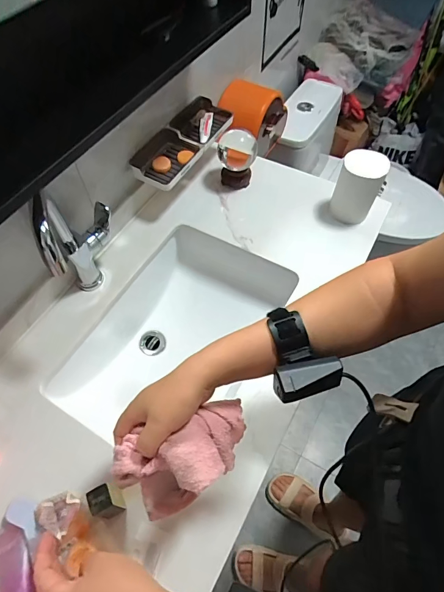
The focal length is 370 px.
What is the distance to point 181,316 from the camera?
2.983 ft

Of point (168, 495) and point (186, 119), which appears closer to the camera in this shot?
point (168, 495)

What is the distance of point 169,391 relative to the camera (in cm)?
38.2

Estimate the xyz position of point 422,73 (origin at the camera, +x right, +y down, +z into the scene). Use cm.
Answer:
(85.2, -94.8, 159.2)

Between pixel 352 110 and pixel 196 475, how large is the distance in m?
1.490

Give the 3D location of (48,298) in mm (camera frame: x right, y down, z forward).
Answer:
(-330, 4, 685)

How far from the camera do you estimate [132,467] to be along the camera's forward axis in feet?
1.300

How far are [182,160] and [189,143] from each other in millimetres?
42

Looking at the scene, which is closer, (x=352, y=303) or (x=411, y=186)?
(x=352, y=303)

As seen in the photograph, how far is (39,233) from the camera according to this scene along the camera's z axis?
45.8 cm

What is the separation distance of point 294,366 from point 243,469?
26.1 centimetres

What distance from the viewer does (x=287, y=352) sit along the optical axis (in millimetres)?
397

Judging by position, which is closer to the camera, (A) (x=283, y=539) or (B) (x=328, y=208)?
(B) (x=328, y=208)

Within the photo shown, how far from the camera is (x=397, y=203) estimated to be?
1.477 meters

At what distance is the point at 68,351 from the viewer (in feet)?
2.190

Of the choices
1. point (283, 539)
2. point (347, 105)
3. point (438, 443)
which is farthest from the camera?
point (347, 105)

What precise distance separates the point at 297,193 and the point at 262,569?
3.525 ft

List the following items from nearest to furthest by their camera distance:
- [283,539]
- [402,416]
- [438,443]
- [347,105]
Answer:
[438,443], [402,416], [283,539], [347,105]

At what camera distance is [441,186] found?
54.07 inches

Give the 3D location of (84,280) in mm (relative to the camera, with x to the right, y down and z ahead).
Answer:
(-266, -31, 699)

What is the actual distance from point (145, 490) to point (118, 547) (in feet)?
0.452

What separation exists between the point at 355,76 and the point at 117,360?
1.250 m

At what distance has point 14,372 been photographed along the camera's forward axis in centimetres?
62.3
